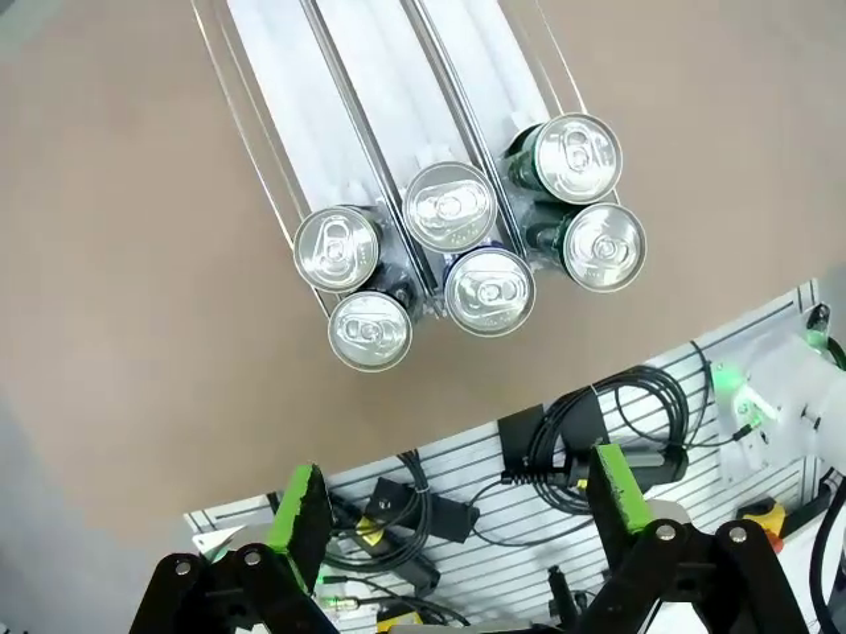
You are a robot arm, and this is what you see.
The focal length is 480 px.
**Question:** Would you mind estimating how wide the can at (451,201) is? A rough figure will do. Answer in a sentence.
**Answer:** In reality, the can at (451,201) is 5 centimetres wide.

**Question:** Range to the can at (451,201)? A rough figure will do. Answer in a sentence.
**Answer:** The image puts the can at (451,201) at a depth of 25 centimetres.

